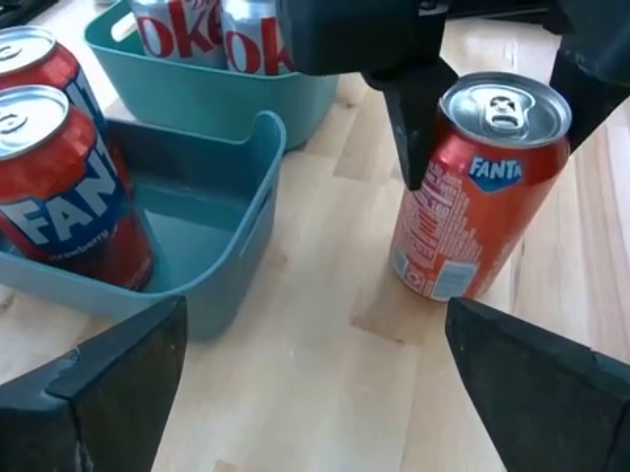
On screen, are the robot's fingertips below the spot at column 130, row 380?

no

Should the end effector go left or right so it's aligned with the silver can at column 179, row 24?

left

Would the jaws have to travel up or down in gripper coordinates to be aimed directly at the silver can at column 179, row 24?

up

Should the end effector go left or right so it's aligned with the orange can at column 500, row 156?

right

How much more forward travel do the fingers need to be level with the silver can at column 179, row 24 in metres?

0.236

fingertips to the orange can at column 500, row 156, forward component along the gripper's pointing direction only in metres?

0.076

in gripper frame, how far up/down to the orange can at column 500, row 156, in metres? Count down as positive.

-0.029

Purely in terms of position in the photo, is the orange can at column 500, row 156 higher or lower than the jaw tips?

higher

